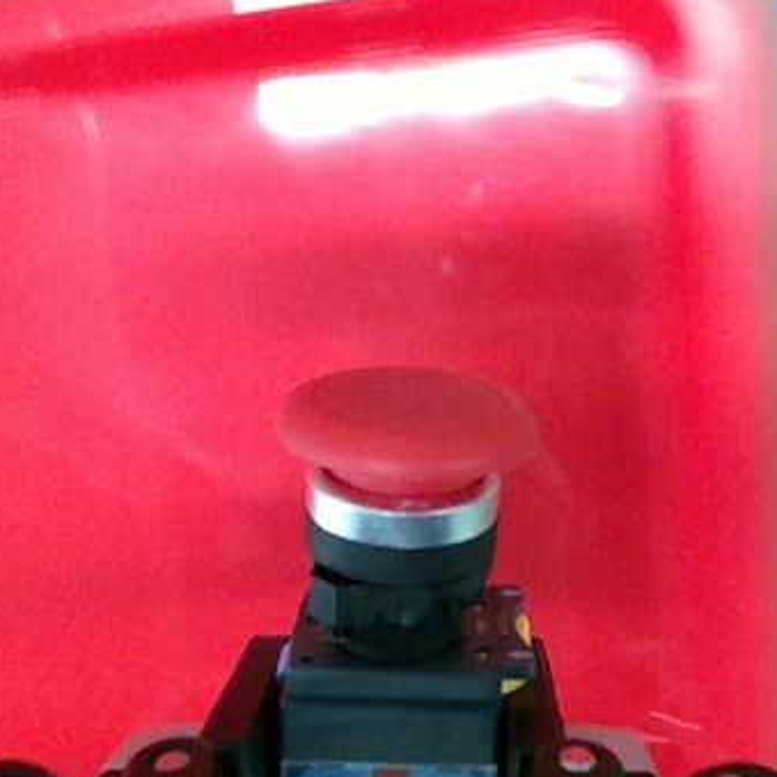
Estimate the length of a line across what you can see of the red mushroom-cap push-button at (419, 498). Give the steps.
Actual size ≈ 4.8 cm
Edge pixels: (399, 368), (442, 644)
Size in pixels = sqrt((442 - 399)^2 + (644 - 368)^2) = 279 px
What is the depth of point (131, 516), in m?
0.277
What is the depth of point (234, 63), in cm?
24.1
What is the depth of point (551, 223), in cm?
24.9
